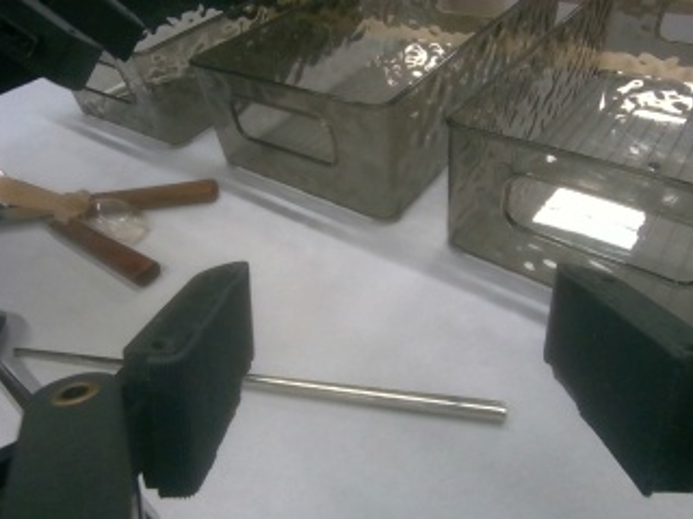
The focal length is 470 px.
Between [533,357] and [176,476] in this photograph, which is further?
[533,357]

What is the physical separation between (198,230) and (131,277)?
2.09 inches

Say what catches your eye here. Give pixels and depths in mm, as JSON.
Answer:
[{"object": "long metal rod", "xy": [354, 394], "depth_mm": 203}]

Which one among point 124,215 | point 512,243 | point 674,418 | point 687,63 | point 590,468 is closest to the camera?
point 674,418

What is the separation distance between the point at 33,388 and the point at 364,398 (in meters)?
0.161

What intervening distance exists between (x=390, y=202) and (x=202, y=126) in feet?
0.648

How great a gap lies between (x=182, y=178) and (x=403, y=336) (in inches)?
8.41

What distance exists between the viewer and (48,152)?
39.6 cm

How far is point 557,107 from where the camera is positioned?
13.04 inches

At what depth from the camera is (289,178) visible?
1.024 feet

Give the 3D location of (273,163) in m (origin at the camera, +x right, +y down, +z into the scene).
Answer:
(-0.048, -0.063, 0.312)

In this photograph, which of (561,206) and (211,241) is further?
(211,241)

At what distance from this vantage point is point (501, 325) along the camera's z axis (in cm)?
22.2

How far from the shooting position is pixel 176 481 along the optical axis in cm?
7.0

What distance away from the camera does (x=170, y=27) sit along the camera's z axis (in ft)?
1.600

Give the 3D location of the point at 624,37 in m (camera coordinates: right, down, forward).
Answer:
(0.219, -0.175, 0.364)

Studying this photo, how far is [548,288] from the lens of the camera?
0.233 meters

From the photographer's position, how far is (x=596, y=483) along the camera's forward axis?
16.7 centimetres
